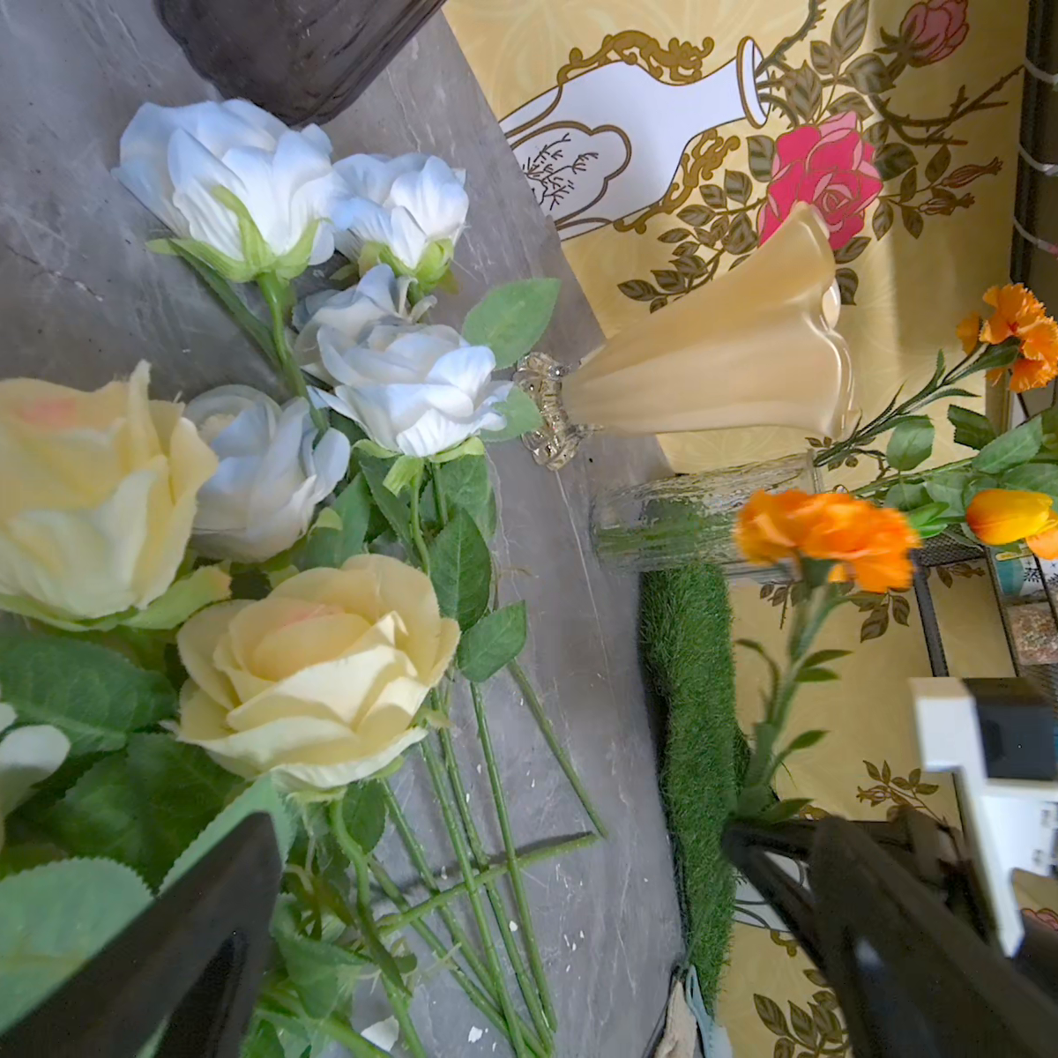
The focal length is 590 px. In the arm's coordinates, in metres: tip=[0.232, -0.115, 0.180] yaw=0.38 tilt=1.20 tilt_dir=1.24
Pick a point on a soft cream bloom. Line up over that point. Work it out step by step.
Soft cream bloom: at (316, 666)
Going straight down, the gripper lands at: (128, 798)
Offset right in the image: about 0.013 m
Offset up in the image: about 0.030 m
Image right, in the arm's axes = (cos(yaw), sin(yaw)) = (cos(0.38), sin(0.38)) = (0.929, 0.371)
Image up, in the arm's axes = (-sin(yaw), cos(yaw)) = (-0.371, 0.929)
Move = offset right * image right + offset up * image up = 0.013 * (0.929, 0.371) + 0.030 * (-0.371, 0.929) = (0.001, 0.033) m
Goal = tip + move = (0.232, -0.115) + (0.001, 0.033) = (0.233, -0.082) m
Length of the move = sqrt(0.001^2 + 0.033^2) = 0.033 m
Lined up before the move (within 0.02 m)? 0.033 >= 0.02, so no
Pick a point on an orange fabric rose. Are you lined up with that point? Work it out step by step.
Orange fabric rose: at (1010, 516)
Going straight down, the gripper lands at: (128, 798)
Offset right in the image: about 0.364 m
Offset up in the image: about 0.130 m
Image right, in the arm's axes = (cos(yaw), sin(yaw)) = (cos(0.38), sin(0.38)) = (0.929, 0.371)
Image up, in the arm's axes = (-sin(yaw), cos(yaw)) = (-0.371, 0.929)
Move = offset right * image right + offset up * image up = 0.364 * (0.929, 0.371) + 0.130 * (-0.371, 0.929) = (0.290, 0.256) m
Goal = tip + move = (0.232, -0.115) + (0.290, 0.256) = (0.522, 0.141) m
Length of the move = sqrt(0.290^2 + 0.256^2) = 0.387 m
Lined up (within 0.02 m)? 0.387 >= 0.02, so no
